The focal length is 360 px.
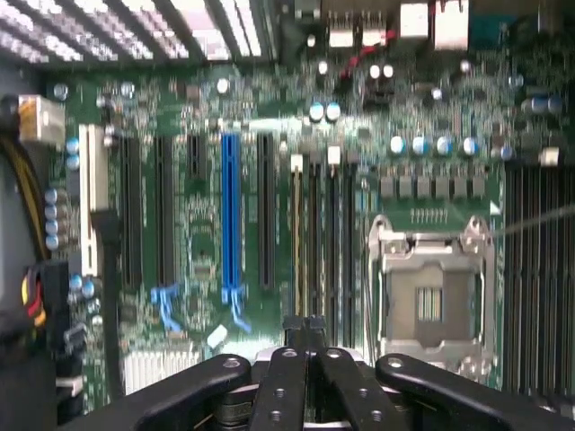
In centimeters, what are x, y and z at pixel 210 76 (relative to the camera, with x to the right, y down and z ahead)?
(-4.6, -8.6, 21.2)

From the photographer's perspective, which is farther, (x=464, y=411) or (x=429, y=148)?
(x=429, y=148)

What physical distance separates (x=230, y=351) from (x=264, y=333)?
0.02 metres

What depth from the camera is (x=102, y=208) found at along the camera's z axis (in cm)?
19.6

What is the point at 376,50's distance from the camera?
20.2cm

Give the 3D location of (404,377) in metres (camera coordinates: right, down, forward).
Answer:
(0.032, 0.043, 0.095)

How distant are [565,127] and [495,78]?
49mm

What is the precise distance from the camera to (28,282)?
0.19 meters

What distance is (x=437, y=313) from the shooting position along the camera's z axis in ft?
0.68

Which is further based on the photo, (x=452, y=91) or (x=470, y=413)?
(x=452, y=91)

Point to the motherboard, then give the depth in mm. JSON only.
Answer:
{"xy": [207, 225], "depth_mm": 215}

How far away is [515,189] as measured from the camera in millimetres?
202

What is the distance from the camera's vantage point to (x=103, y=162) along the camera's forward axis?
0.21 meters

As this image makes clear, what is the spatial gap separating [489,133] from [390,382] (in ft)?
0.56

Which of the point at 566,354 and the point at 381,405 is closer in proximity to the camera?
the point at 381,405

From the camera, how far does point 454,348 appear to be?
0.20 metres

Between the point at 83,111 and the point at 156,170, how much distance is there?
6.2 centimetres

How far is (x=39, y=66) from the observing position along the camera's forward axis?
0.686ft
